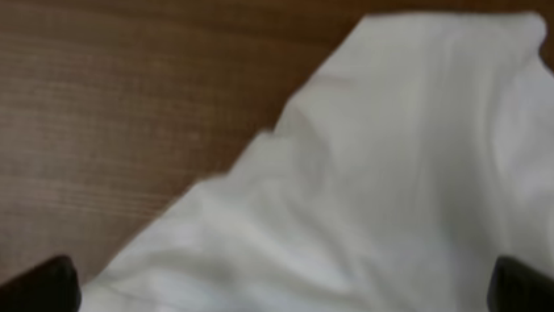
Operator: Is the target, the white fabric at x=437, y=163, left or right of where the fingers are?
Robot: right
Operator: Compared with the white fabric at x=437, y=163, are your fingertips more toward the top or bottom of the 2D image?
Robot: bottom
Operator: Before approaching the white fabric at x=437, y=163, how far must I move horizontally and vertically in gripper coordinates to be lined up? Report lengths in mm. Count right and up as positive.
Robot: 69, -28
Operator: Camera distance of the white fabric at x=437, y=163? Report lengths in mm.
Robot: 193
